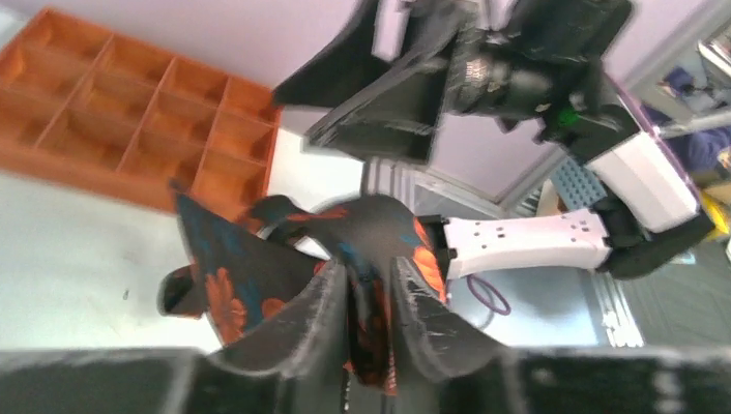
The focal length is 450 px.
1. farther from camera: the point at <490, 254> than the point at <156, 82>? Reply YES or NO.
NO
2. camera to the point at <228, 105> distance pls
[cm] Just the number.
70.6
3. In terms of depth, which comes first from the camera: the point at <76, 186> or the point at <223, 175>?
point at <76, 186>
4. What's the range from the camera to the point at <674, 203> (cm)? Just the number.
45.4
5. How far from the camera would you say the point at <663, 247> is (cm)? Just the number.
48.7
